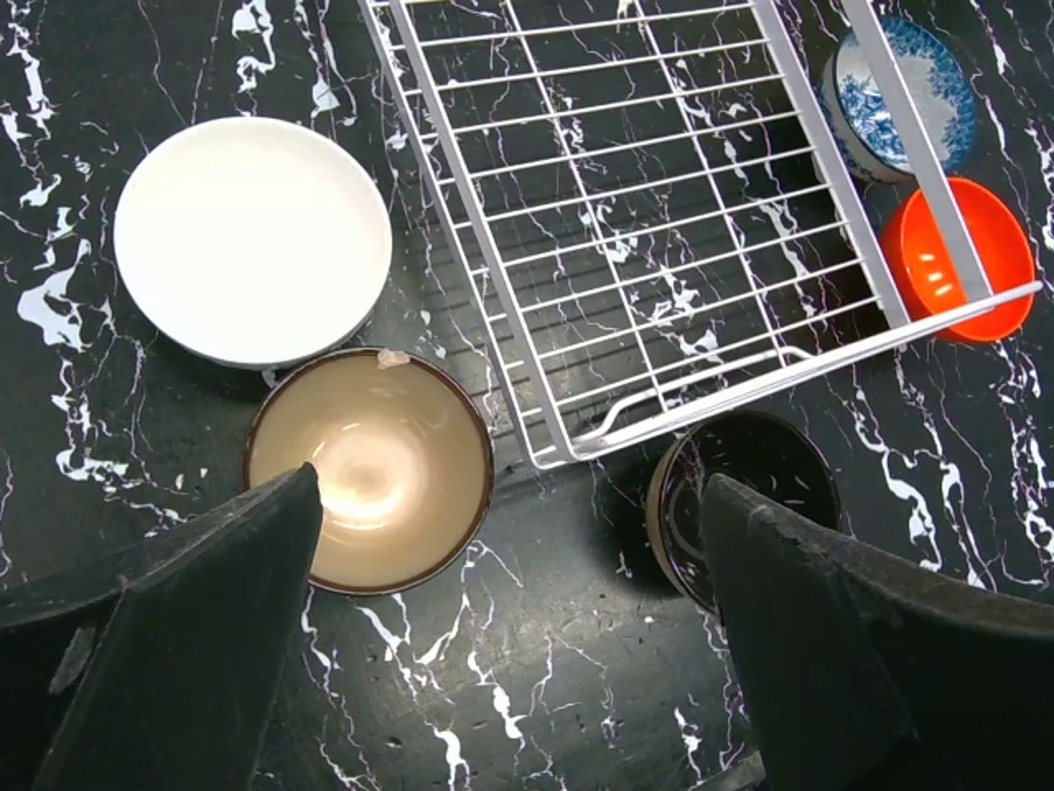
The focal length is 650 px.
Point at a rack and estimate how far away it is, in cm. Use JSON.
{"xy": [682, 289], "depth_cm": 42.0}
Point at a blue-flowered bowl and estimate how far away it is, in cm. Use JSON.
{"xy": [858, 89], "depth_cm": 47.3}
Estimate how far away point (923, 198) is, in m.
0.42
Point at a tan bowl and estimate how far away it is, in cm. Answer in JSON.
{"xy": [392, 437], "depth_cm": 33.6}
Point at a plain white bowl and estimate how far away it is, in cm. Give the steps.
Position in the image: (254, 229)
Opposite edges: (130, 180), (374, 302)
Size in pixels = √((374 − 130)² + (302 − 180)²) = 273 px
Actual size ≈ 11.6 cm
Depth = focal length × actual size ÷ size in pixels = 650 × 11.6 ÷ 273 = 27.6 cm
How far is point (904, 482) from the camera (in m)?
0.44
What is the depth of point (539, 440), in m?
0.38
